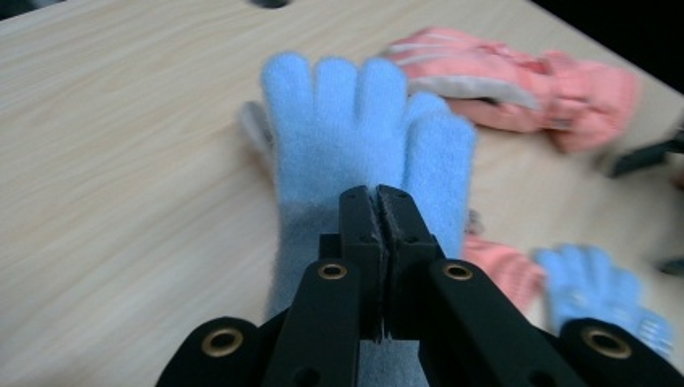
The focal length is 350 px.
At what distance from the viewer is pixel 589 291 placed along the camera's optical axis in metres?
0.23

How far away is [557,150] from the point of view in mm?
302

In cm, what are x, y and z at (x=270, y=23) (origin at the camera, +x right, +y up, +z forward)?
(-6.7, 15.9, 32.4)

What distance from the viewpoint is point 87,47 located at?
0.28 metres

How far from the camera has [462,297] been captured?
63 millimetres

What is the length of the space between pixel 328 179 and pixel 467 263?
6.2 centimetres

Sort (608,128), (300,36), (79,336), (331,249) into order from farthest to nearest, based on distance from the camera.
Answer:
(300,36), (608,128), (79,336), (331,249)

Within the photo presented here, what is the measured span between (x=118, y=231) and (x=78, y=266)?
2.7 centimetres

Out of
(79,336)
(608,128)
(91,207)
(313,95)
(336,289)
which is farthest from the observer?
(608,128)

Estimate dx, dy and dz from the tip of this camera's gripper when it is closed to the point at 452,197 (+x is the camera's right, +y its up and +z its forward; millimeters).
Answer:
(30, 6, 14)

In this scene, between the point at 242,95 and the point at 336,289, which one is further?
the point at 242,95

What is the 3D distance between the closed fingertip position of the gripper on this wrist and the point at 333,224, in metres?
0.01

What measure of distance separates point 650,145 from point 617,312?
13.8cm

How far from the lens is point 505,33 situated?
0.37 meters

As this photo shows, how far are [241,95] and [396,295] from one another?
24.0cm

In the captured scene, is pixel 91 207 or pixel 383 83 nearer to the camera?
pixel 383 83

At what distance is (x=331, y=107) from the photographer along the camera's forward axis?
13.4cm

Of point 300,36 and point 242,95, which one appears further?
point 300,36

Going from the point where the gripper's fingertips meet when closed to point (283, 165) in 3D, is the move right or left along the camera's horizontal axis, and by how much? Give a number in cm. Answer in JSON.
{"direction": "left", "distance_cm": 3.0}

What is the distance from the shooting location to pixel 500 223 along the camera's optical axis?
10.05 inches

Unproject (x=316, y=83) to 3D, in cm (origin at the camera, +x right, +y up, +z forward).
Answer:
(-1.0, 4.4, 13.9)

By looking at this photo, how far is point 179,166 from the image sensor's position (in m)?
0.24

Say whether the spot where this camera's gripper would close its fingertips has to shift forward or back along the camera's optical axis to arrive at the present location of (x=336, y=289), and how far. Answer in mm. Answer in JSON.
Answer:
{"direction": "back", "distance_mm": 47}

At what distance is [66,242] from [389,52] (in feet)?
0.85

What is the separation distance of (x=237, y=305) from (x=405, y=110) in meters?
0.14

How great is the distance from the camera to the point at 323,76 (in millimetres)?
140

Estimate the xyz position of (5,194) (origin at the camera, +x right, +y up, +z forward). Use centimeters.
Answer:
(-20.6, 0.0, 21.3)
